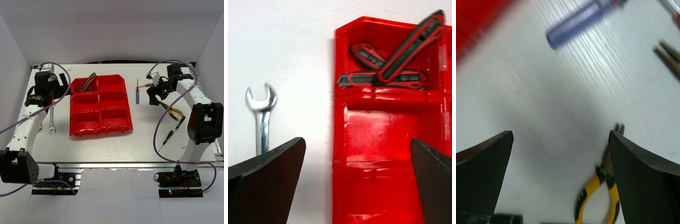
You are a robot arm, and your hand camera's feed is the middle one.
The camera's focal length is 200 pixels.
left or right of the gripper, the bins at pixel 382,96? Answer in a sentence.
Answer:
To line up with the bins at pixel 382,96, the gripper must shift right.
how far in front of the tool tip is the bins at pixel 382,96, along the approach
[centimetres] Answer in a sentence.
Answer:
In the pointing direction, the distance still to close between the jaws and the bins at pixel 382,96 is 13.5 cm.
